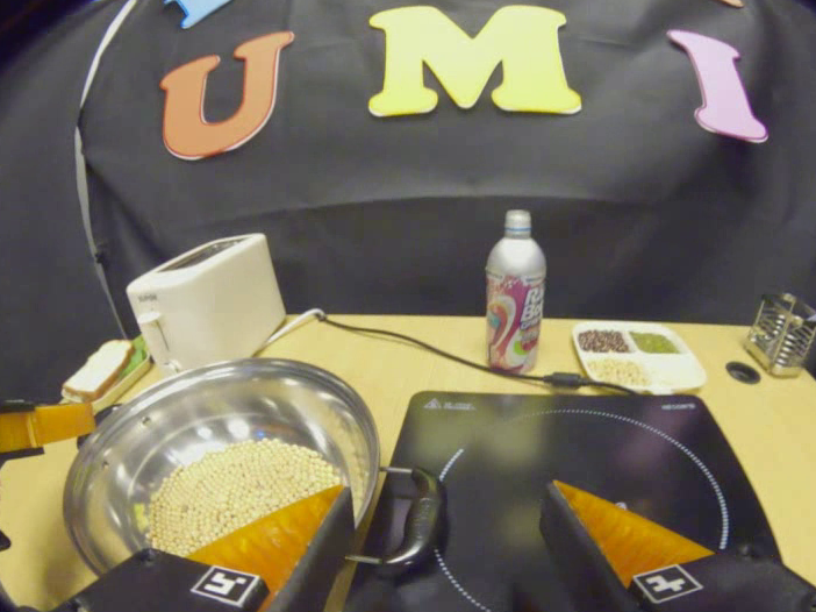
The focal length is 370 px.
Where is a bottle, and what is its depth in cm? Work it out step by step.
Position in the image: (515, 292)
Edges: (486, 292), (544, 292)
Apparent size = 544 - 486 = 58 px
Actual size ≈ 6.5 cm
Distance = focal length * actual size / apparent size = 370 * 6.5 / 58 = 41.5 cm
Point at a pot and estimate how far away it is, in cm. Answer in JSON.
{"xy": [206, 413], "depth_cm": 31.8}
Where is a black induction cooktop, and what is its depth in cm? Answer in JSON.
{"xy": [613, 457], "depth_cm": 25.5}
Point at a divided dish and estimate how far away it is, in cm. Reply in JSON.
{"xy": [638, 353], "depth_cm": 44.0}
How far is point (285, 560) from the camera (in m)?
0.088
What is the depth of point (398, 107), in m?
0.515
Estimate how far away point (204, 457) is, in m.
0.295
